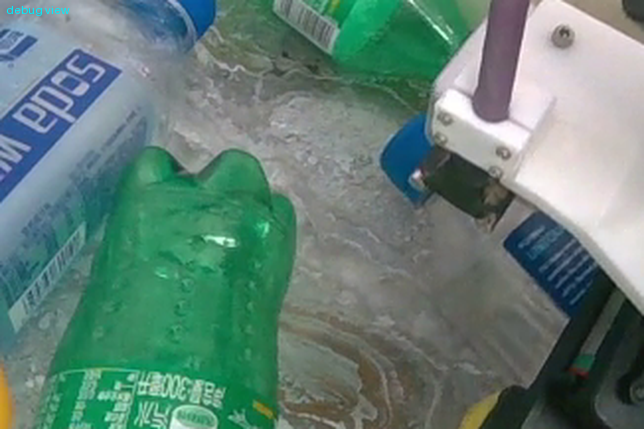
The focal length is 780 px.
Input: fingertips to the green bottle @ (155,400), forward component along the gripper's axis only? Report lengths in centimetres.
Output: 6.0 cm.
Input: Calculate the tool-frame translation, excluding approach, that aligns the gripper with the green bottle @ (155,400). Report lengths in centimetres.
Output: Left by 5.4 cm, down by 6.5 cm.
